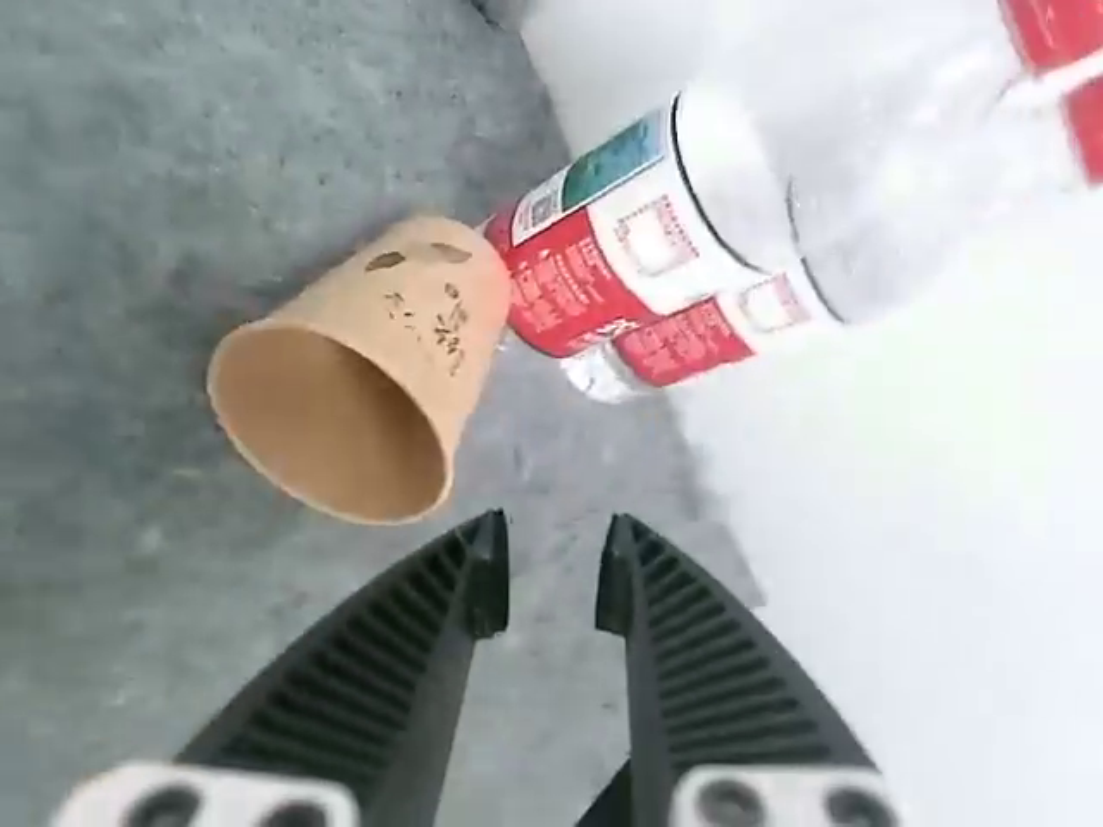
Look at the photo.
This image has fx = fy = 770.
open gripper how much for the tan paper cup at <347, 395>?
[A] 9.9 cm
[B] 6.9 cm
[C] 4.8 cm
B
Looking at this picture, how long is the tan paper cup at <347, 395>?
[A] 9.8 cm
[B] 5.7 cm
A
